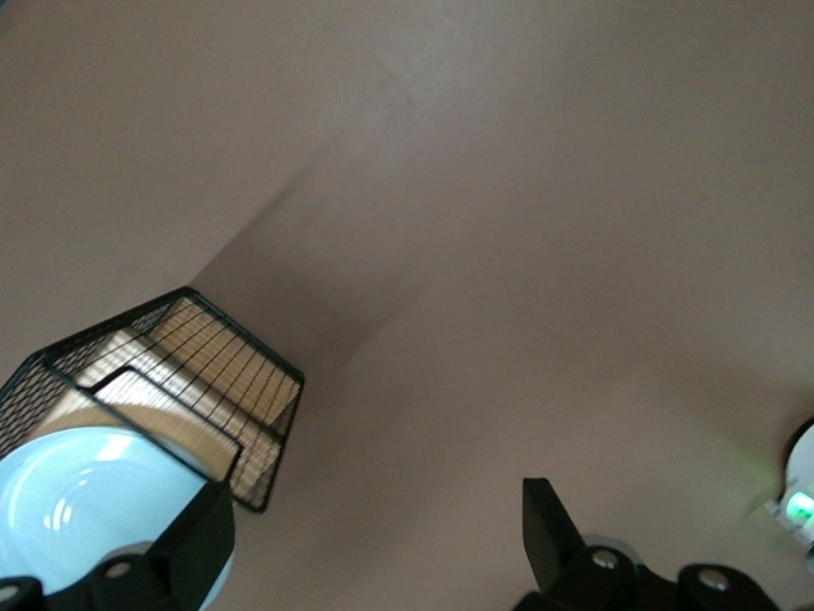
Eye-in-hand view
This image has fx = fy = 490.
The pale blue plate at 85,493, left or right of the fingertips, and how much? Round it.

21 centimetres left, roughly.

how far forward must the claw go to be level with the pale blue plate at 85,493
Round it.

17 centimetres forward.

